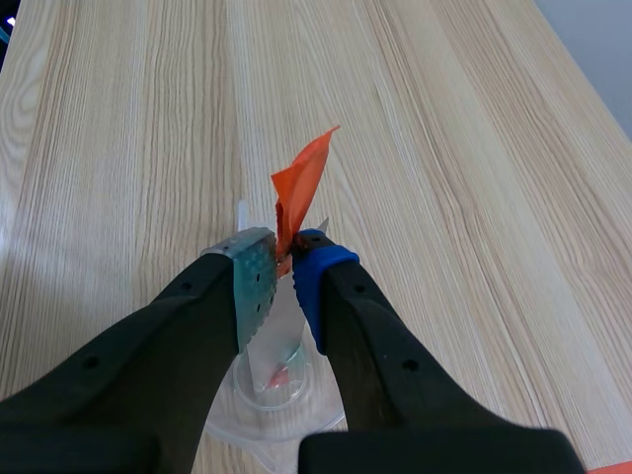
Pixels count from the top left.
* **farther from lens, the surface at (88, 146) or the surface at (567, 432):** The surface at (88, 146).
* **the surface at (356, 197) camera depth:** 32.4 centimetres.
* **range to the surface at (539, 173):** 36.0 centimetres.
* **the surface at (222, 344) depth:** 9.4 centimetres.
* **estimated depth of the surface at (397, 33):** 43.4 centimetres.
